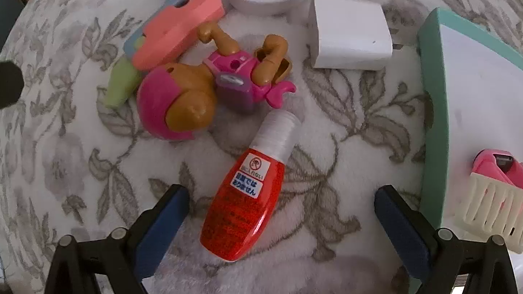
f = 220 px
If the white charger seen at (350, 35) were pushed toward the left edge of the photo, would it get horizontally farther from the red bottle seen at (240, 211)?
No.

When the white charger and the red bottle seen at (240, 211) are slid together sideways, which edge of the white charger makes contact, right or left?
Left.

Scanning upward from the bottom edge of the image, which of the white charger or the red bottle seen at (240, 211) do you hit first?
The red bottle.

